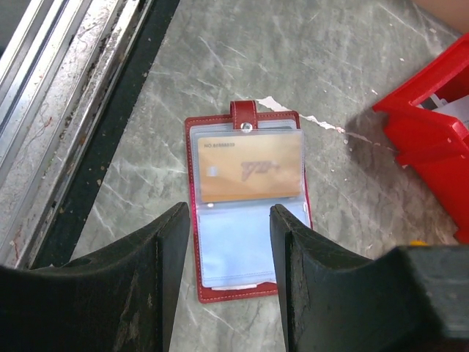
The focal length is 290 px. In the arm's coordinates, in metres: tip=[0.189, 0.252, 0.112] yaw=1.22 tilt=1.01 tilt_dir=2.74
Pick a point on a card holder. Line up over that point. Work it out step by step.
Card holder: at (231, 236)
Spot straight below the gripper: (227, 208)
Gap right in the image ≈ 0.004 m
Gap up in the image ≈ -0.023 m
Image right, in the arm's axes = (cos(yaw), sin(yaw)) = (cos(1.22), sin(1.22)) = (0.344, 0.939)
Image up, in the arm's axes = (-sin(yaw), cos(yaw)) = (-0.939, 0.344)
Move = gap right · image right + gap up · image up = 0.004 · (0.344, 0.939) + (-0.023) · (-0.939, 0.344) = (0.023, -0.004) m
Goal = tip + move = (0.189, 0.252) + (0.023, -0.004) = (0.212, 0.248) m
Distance to move = √(0.023² + (-0.004)²) = 0.023 m
Lined up before moving (within 0.02 m)? 0.023 ≥ 0.02, so no
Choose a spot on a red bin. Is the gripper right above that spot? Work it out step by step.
Red bin: at (430, 138)
Spot straight below the gripper: (227, 208)
Gap right in the image ≈ 0.152 m
Gap up in the image ≈ 0.053 m
Image right, in the arm's axes = (cos(yaw), sin(yaw)) = (cos(1.22), sin(1.22)) = (0.344, 0.939)
Image up, in the arm's axes = (-sin(yaw), cos(yaw)) = (-0.939, 0.344)
Move = gap right · image right + gap up · image up = 0.152 · (0.344, 0.939) + 0.053 · (-0.939, 0.344) = (0.003, 0.161) m
Goal = tip + move = (0.189, 0.252) + (0.003, 0.161) = (0.192, 0.413) m
Distance to move = √(0.003² + 0.161²) = 0.161 m
Lined up (within 0.02 m)? 0.161 ≥ 0.02, so no
